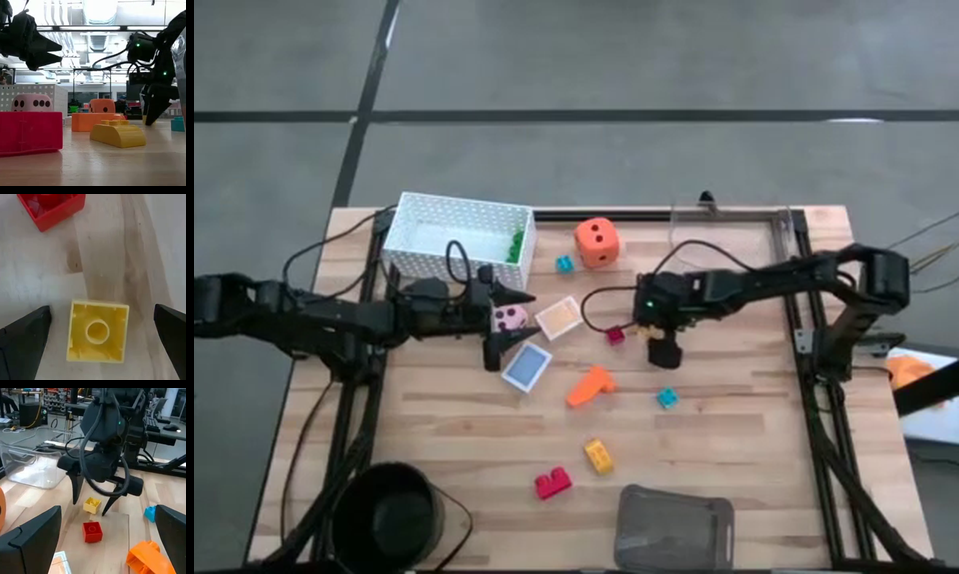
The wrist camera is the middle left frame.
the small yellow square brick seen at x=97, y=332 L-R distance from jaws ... Left: 6 millimetres
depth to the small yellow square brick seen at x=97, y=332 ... 97 millimetres
